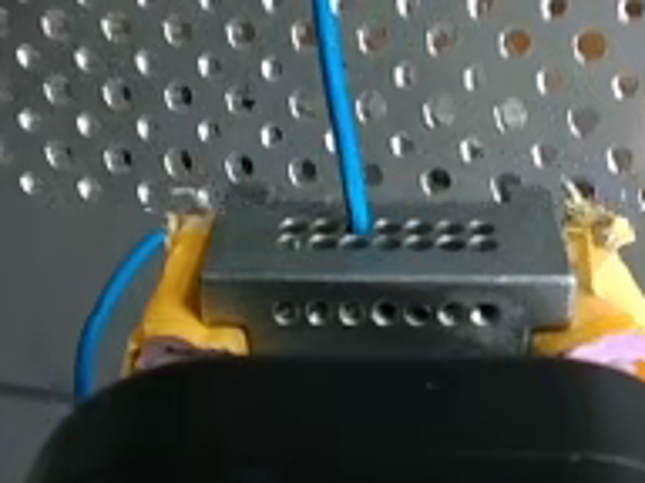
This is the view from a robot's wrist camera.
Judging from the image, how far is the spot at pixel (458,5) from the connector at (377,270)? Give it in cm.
17 centimeters
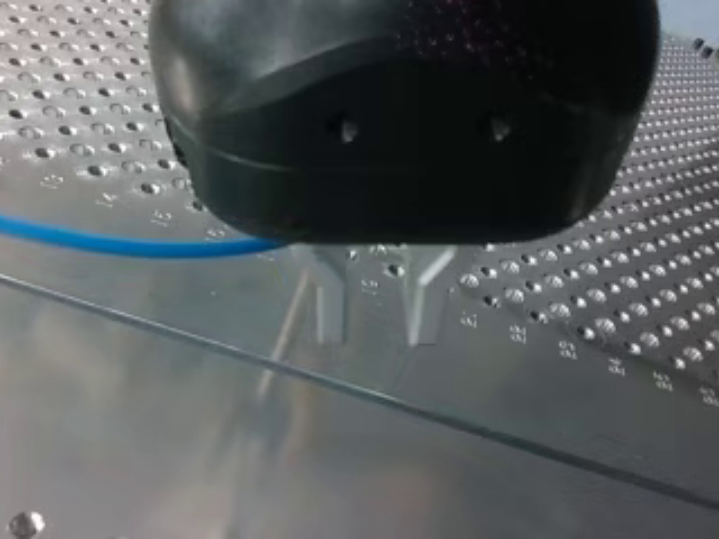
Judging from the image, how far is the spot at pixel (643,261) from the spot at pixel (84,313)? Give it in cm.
26 centimeters
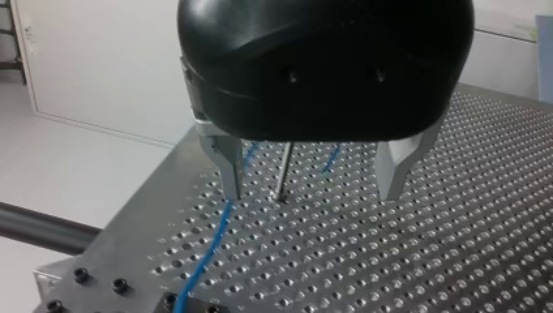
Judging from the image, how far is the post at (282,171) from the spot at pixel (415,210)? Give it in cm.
16 centimeters
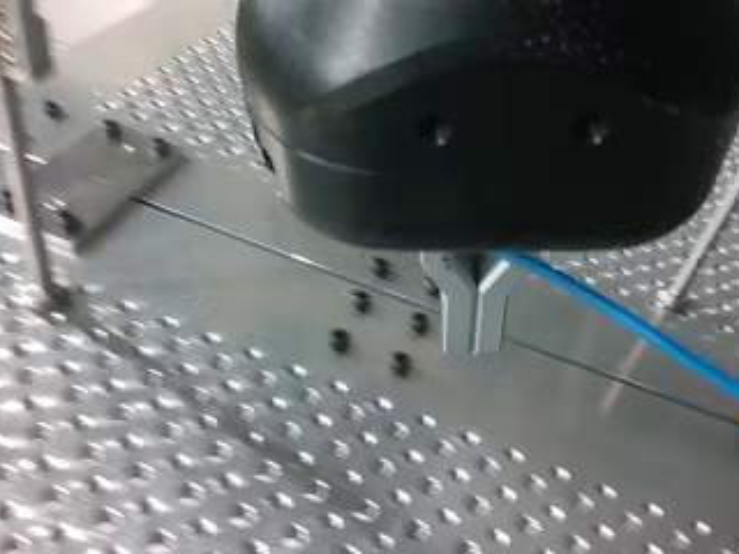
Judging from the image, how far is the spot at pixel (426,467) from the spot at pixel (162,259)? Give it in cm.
16 centimeters
